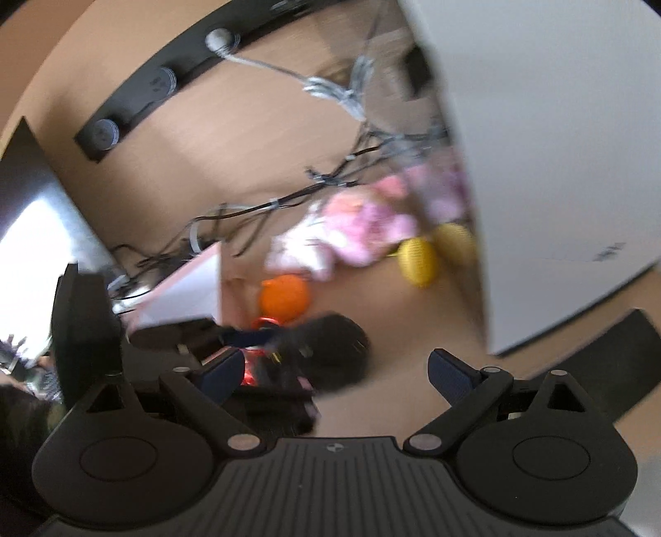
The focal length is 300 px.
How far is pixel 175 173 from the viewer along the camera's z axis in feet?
1.666

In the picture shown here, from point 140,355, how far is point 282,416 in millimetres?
106

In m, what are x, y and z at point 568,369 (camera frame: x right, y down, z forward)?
(0.172, 0.067, 0.174)

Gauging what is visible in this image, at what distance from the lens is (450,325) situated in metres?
0.262

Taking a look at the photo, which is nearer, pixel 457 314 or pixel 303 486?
pixel 303 486

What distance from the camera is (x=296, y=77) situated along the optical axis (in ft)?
1.339

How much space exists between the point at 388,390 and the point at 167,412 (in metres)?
0.204

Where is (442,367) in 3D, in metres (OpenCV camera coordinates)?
(0.042, 0.034, 0.112)

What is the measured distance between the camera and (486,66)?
7.9 centimetres

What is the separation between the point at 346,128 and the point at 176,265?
416mm

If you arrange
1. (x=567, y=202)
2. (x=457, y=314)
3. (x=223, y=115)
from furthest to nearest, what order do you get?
1. (x=223, y=115)
2. (x=457, y=314)
3. (x=567, y=202)

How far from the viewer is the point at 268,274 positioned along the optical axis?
44.2cm

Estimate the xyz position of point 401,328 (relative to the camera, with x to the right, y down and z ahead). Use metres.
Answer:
(0.062, 0.046, 0.285)

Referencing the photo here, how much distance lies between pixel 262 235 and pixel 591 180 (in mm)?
496

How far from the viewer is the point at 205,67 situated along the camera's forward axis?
1.254 ft

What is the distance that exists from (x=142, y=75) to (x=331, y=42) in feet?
1.025

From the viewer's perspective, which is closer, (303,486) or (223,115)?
(303,486)

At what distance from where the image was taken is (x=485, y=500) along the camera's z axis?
3.8 centimetres

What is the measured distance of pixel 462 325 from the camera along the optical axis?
0.840 feet

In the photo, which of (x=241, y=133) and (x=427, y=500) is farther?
(x=241, y=133)

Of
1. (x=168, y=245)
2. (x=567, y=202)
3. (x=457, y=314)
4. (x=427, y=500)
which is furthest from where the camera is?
(x=168, y=245)

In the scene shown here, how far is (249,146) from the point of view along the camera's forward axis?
1.618 ft

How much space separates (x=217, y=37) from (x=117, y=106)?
0.754 feet
